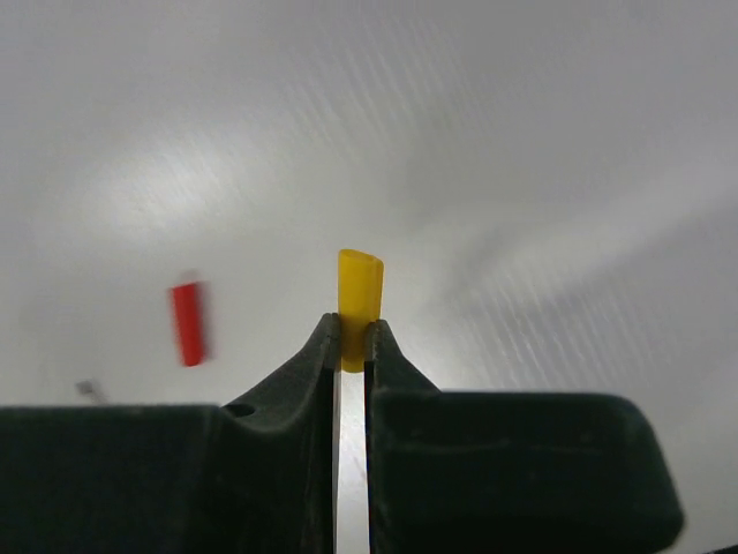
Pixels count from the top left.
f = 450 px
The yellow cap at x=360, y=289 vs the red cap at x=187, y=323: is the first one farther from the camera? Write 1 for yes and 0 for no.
0
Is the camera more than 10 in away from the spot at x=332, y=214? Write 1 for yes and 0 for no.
0
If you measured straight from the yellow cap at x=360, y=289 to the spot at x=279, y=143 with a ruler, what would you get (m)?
Around 0.096 m
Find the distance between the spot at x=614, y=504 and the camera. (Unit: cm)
Around 2.9 cm
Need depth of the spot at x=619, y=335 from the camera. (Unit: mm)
Around 197 mm
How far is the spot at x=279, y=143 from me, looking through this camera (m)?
Around 0.201 m
